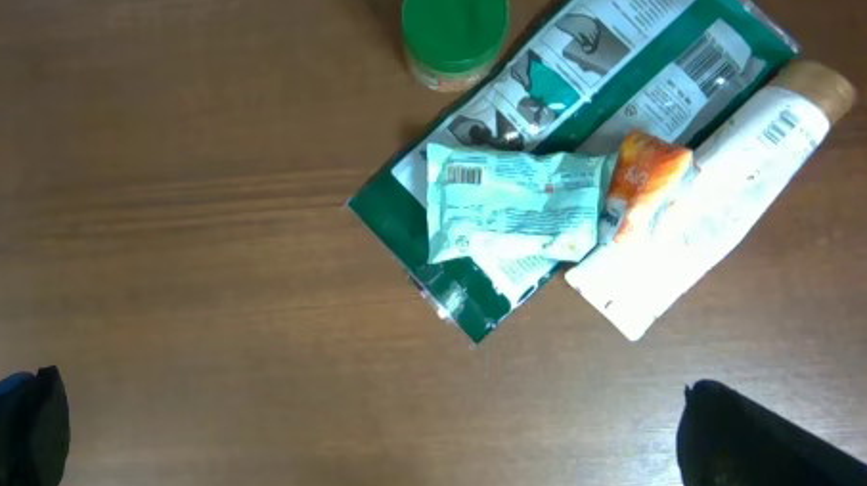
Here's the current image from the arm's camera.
1. How deep is the white packet at <511, 201> relative to the fingertips, in the gripper's pointing direction? Use cm. Format: JSON
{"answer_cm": 30.3}
2. The white packet at <511, 201> is on the left or the right of the end effector? Format: JSON
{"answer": "right"}
